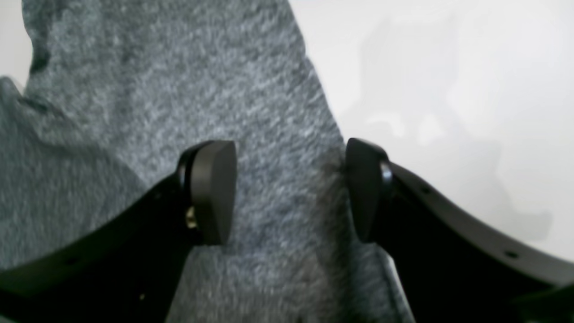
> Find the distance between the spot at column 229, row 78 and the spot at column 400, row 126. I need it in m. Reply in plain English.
Taking depth into account, the spot at column 229, row 78 and the spot at column 400, row 126 are 0.10 m apart.
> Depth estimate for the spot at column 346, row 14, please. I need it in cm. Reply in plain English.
The z-distance from the camera to the spot at column 346, row 14 is 13 cm.
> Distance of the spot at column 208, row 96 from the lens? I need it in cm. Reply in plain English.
The distance between the lens and the spot at column 208, row 96 is 15 cm.
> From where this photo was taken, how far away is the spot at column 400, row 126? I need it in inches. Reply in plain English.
Measured from the camera, the spot at column 400, row 126 is 5 in away.
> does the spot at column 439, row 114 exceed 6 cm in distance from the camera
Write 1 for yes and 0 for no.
1
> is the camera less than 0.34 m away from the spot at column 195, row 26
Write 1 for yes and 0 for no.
1
